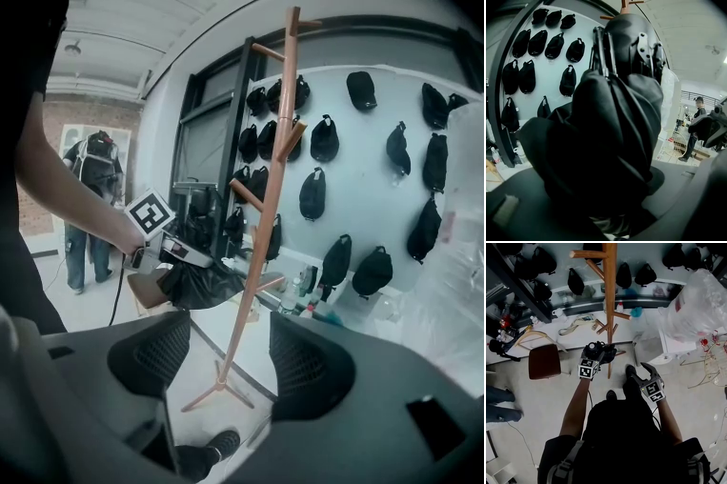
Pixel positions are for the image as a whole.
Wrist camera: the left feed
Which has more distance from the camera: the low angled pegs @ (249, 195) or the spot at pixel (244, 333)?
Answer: The more distant is the spot at pixel (244, 333).
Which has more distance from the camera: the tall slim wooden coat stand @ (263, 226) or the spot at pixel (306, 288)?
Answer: The more distant is the spot at pixel (306, 288).
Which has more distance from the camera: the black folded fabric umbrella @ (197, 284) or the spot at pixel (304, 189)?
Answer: The more distant is the spot at pixel (304, 189).
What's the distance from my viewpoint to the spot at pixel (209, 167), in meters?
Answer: 1.136 meters.
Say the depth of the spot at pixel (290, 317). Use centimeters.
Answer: Looks like 8.3 centimeters.
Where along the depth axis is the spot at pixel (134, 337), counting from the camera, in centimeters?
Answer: Somewhere near 4.7 centimeters.
